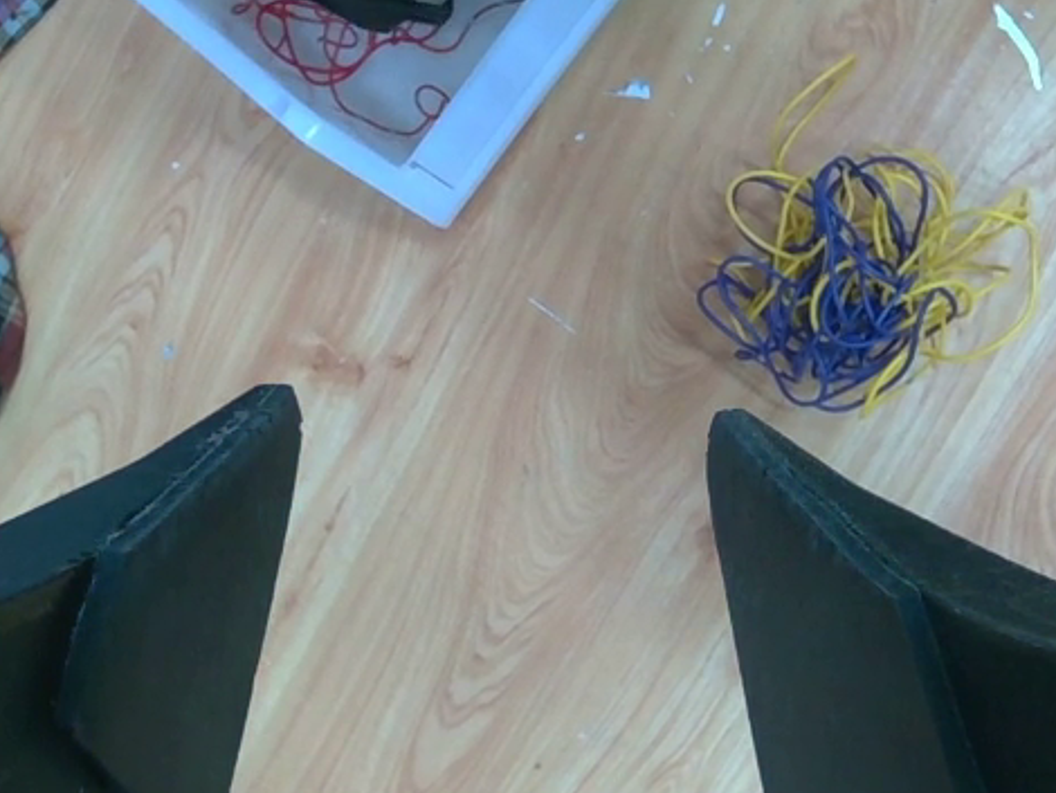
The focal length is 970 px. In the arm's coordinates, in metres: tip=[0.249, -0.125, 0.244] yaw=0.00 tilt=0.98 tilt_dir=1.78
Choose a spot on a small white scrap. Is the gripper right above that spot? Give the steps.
Small white scrap: at (1007, 23)
Going straight down, the gripper lands at: (687, 391)
Gap right in the image ≈ 0.113 m
Gap up in the image ≈ 0.134 m
Image right, in the arm's axes = (cos(yaw), sin(yaw)) = (cos(0.00), sin(0.00)) = (1.000, 0.000)
Image up, in the arm's axes = (-sin(yaw), cos(yaw)) = (0.000, 1.000)
Move = gap right × image right + gap up × image up = 0.113 × (1.000, 0.000) + 0.134 × (0.000, 1.000) = (0.113, 0.134) m
Goal = tip + move = (0.249, -0.125) + (0.113, 0.134) = (0.362, 0.009) m
Distance to move = √(0.113² + 0.134²) = 0.175 m
Lined up (within 0.02 m)? 0.175 ≥ 0.02, so no
